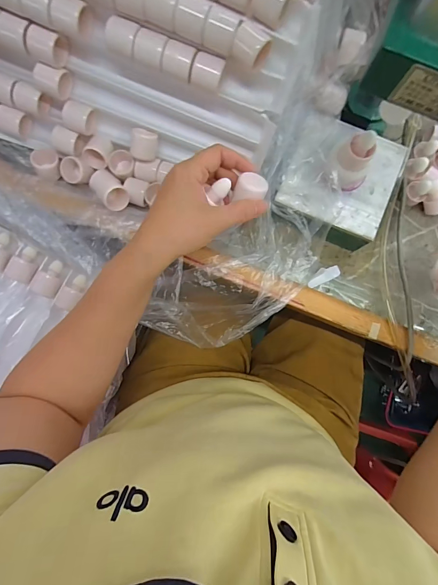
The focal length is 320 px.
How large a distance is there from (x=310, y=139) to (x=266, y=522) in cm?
36.7

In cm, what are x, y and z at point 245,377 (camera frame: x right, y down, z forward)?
(3.8, 12.0, 46.2)

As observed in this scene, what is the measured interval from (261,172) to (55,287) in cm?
29.2

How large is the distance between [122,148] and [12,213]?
14.8 cm

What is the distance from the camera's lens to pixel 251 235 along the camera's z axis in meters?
0.41

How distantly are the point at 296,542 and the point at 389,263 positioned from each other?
0.34 m

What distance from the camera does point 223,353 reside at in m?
0.51

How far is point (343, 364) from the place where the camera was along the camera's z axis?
0.49m

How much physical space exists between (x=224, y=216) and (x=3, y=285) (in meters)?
0.32

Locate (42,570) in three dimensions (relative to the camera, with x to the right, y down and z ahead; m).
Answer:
(-0.078, 0.123, 0.144)

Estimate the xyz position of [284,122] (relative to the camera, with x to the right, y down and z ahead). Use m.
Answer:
(0.071, -0.185, 0.354)

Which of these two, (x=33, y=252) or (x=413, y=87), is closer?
(x=413, y=87)

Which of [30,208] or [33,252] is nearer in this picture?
[30,208]

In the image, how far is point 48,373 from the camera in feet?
0.96

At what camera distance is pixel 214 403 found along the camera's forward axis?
14.18 inches

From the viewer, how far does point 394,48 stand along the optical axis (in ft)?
0.57

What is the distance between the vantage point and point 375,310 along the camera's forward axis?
414mm

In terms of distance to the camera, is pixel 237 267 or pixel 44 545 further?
pixel 237 267

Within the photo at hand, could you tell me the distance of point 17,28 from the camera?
0.31 meters

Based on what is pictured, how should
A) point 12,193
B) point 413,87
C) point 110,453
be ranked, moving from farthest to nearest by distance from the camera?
1. point 12,193
2. point 110,453
3. point 413,87

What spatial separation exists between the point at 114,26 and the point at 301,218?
25.6cm

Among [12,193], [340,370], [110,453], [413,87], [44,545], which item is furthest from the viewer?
[340,370]

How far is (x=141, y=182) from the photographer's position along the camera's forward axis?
0.40 meters
